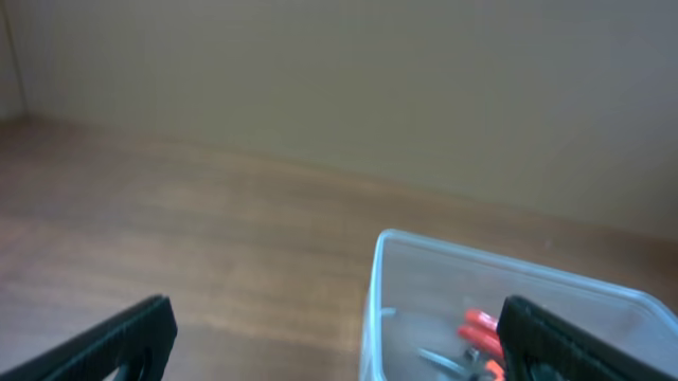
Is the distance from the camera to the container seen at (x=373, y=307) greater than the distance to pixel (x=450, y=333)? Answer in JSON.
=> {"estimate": false}
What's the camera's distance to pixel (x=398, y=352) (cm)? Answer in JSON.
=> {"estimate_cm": 36.1}
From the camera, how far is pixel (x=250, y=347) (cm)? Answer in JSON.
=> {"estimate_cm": 33.0}
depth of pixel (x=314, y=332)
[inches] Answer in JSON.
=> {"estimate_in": 14.1}
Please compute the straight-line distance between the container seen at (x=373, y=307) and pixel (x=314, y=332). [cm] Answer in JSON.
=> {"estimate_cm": 11.4}
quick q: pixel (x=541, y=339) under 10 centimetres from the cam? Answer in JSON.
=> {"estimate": true}
